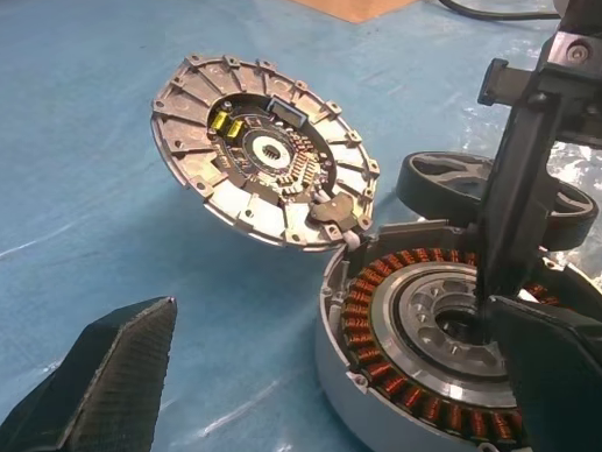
Give me the width of the lid at pixel (273, 159), please. A rough figure will do. Say it as you would aloud.
Answer:
Eighty-nine millimetres
